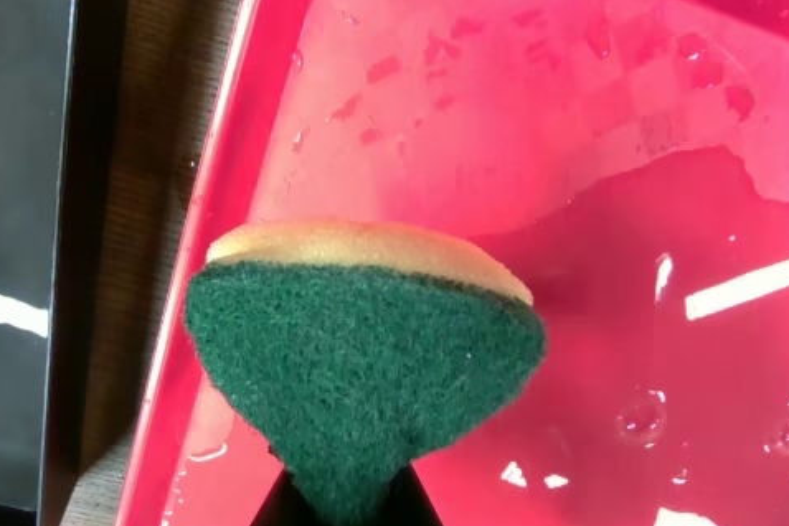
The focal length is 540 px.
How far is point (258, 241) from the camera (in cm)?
7.8
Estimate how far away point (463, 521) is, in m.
0.20
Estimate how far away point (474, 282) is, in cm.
7.6
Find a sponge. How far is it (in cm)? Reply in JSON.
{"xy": [367, 330], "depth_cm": 7.0}
